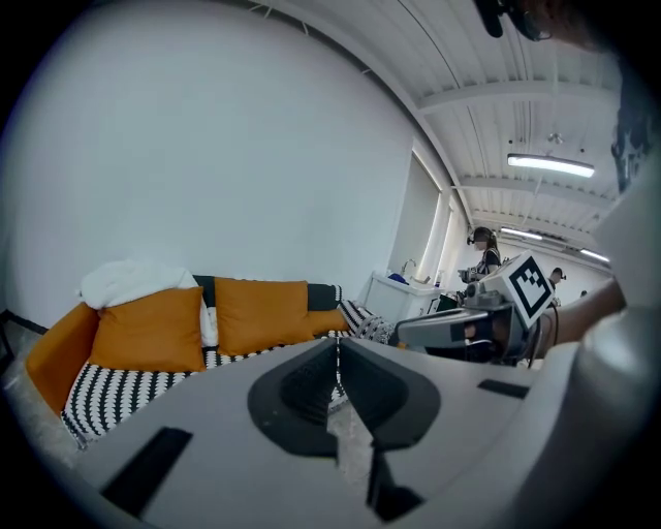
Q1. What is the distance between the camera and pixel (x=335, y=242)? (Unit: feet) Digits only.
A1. 3.9

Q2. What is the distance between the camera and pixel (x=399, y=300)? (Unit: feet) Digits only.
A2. 4.3

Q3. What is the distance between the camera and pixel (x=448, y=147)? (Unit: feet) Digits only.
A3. 5.8

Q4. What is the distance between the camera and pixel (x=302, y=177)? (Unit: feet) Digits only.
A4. 3.0

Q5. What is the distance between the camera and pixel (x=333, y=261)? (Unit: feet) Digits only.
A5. 4.0

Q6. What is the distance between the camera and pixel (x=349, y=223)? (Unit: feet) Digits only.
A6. 4.1

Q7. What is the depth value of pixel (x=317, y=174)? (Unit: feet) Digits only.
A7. 3.2

